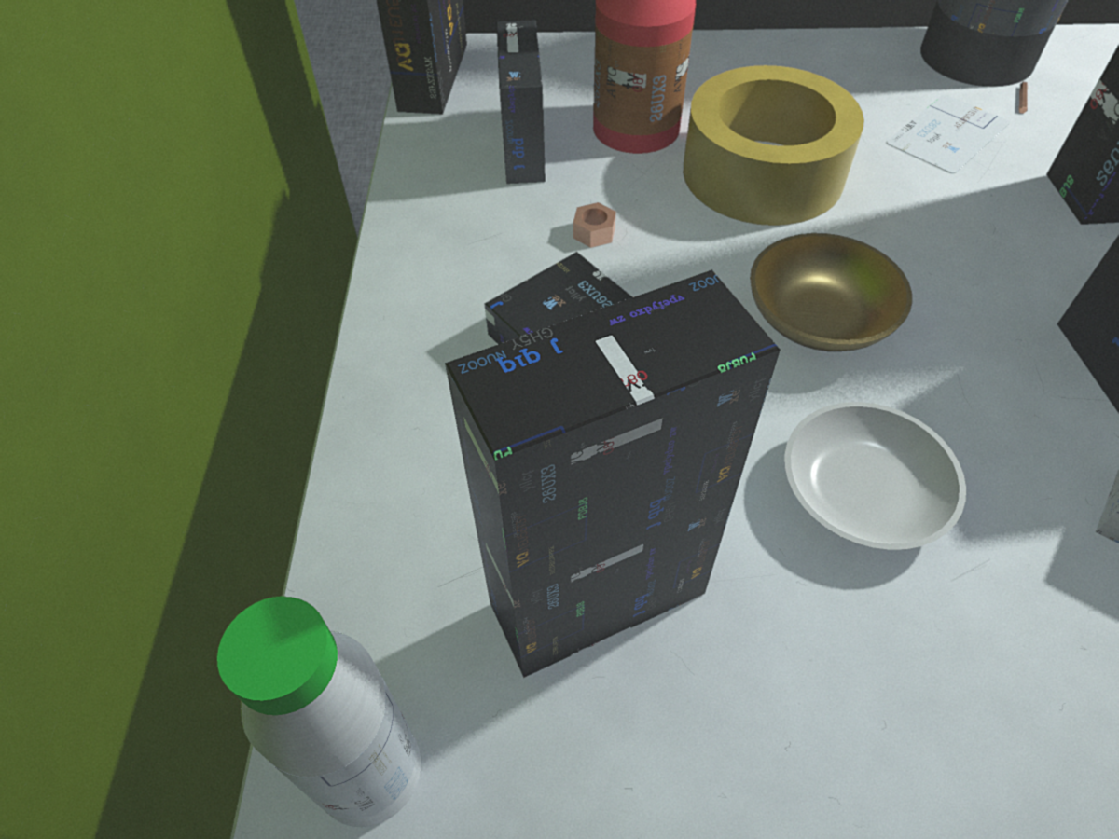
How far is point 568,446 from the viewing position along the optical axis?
0.23 meters

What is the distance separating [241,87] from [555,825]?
19.92 inches

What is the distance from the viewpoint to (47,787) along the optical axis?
1.119 ft

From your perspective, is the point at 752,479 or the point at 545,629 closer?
the point at 545,629

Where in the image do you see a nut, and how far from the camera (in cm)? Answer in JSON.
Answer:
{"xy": [594, 225], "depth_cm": 51.5}

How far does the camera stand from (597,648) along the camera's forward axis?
363mm

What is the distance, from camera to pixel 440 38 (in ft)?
1.93

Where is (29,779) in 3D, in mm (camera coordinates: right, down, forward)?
(-215, 146, 330)

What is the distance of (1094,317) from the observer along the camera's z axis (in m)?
0.45

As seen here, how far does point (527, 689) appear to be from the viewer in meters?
0.35

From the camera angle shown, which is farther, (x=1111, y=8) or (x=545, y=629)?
(x=1111, y=8)

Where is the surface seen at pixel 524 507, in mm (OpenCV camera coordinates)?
(-11, 27, 245)

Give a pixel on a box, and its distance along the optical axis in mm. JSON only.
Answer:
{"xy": [608, 460], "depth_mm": 246}

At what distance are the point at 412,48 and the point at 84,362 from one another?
0.33 meters

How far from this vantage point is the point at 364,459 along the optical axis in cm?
42.6

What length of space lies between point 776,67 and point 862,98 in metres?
0.10

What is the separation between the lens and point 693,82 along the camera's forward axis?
2.091 ft

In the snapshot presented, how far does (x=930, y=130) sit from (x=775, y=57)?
0.465ft

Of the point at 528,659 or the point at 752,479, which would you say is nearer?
the point at 528,659
